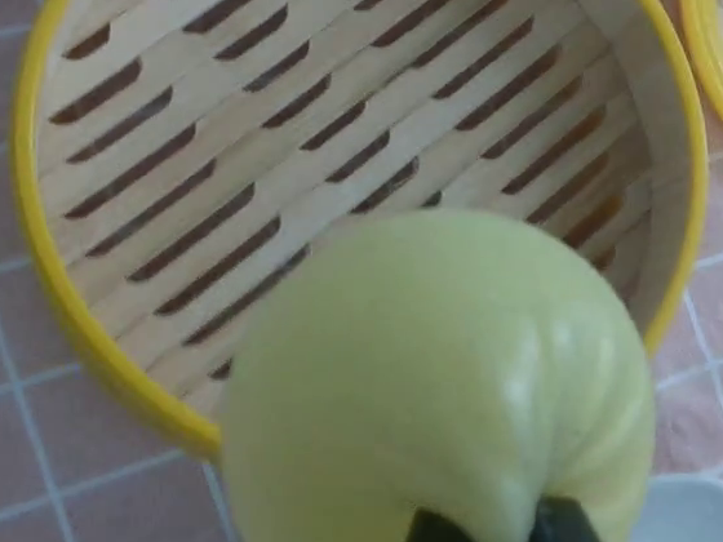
(1) How far from the camera would you say the spot at pixel [442, 187] is?
Solution: ~40.3 centimeters
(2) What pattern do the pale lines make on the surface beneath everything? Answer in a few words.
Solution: A grid of square tiles
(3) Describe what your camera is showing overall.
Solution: A smooth, rounded pale yellow-green object fills the lower middle of the view, with dark gripper tips just visible at the bottom edge. Behind it is an empty-looking round wooden basket with a slatted base and a yellow rim, resting on a pinkish tiled surface. Part of another yellow-rimmed item shows at the top right, and part of something whitish shows at the bottom right.
(4) need distance the spot at pixel [300, 488] to the spot near [437, 386]
Solution: ~2.0 centimeters
(5) Checking: how far is the spot at pixel [52, 1] from the spot at pixel [122, 163]?
Solution: ~5.7 centimeters
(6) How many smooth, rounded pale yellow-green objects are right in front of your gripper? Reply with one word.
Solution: One
